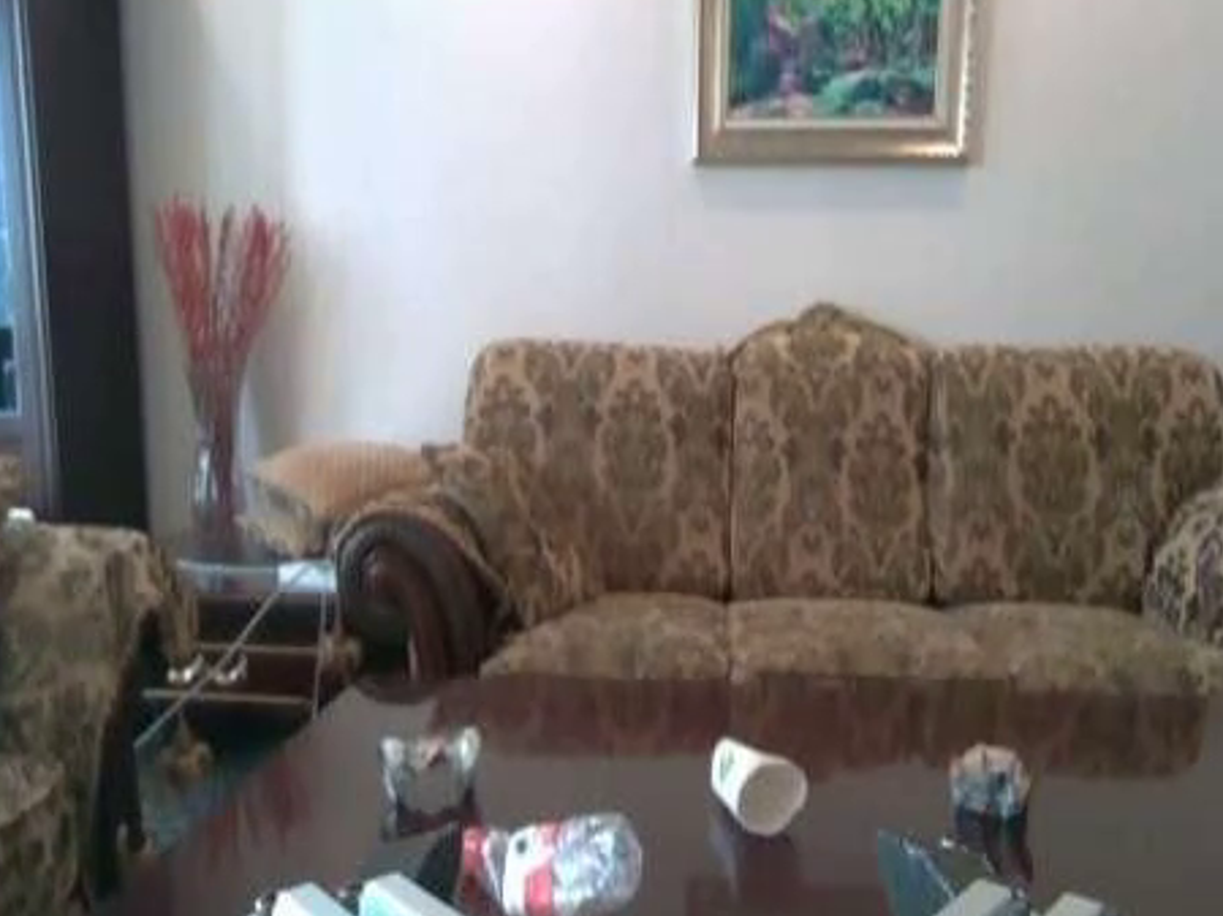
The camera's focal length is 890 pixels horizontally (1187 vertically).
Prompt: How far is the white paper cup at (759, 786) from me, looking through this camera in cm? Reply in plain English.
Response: It's 94.3 cm away.

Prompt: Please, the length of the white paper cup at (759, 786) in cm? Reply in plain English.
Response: Maybe 9.8 cm.

